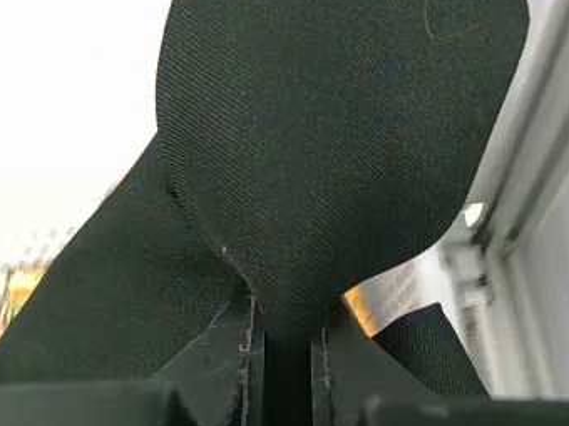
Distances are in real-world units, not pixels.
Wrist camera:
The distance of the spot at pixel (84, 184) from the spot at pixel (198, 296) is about 9 inches.
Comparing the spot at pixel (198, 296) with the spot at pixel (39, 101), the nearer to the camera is the spot at pixel (198, 296).
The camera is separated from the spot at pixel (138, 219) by 6 inches.
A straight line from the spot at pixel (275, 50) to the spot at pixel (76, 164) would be 10 inches long.
